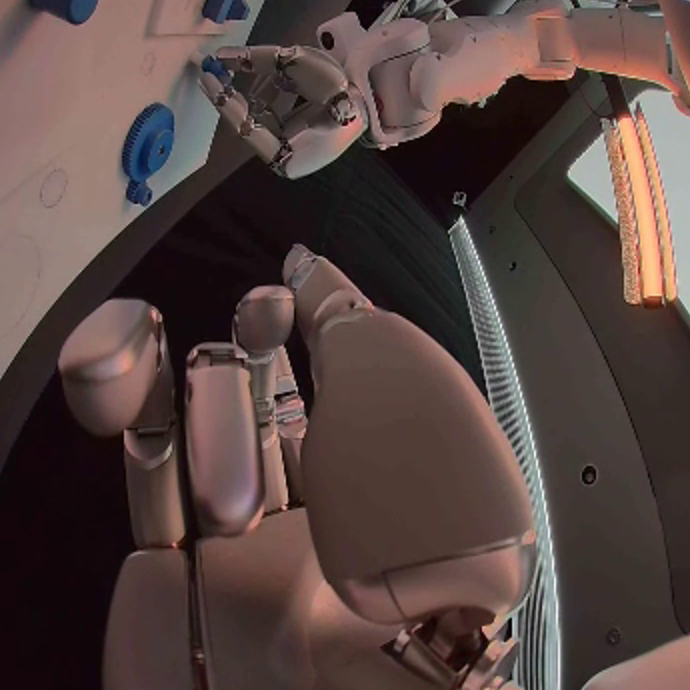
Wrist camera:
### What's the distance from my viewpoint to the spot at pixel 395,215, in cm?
198.6 centimeters

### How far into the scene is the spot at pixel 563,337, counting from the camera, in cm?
134.0 centimeters

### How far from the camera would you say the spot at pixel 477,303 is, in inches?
81.9 inches

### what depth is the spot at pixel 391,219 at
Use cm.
190.1 centimeters

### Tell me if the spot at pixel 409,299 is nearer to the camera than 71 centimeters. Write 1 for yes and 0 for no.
0

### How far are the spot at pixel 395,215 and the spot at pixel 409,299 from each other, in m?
0.757 meters

